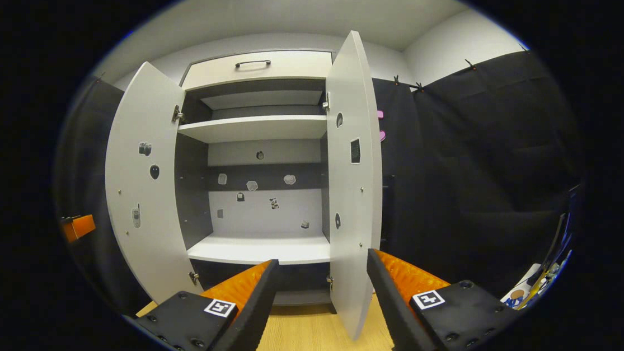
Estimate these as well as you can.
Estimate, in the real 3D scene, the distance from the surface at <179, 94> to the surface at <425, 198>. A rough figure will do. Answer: 128 cm
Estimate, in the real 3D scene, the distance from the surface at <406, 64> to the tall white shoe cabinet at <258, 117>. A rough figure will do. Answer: 170 cm
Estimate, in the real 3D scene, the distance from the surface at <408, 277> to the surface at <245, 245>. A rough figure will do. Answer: 56 cm
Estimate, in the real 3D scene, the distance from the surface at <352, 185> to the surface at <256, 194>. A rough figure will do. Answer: 51 cm
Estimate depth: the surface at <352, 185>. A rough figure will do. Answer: 28 cm
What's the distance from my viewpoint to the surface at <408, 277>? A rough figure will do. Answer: 8 cm
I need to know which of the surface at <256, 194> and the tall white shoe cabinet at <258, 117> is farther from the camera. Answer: the surface at <256, 194>
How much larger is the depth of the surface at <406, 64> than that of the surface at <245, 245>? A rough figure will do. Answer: 71 cm
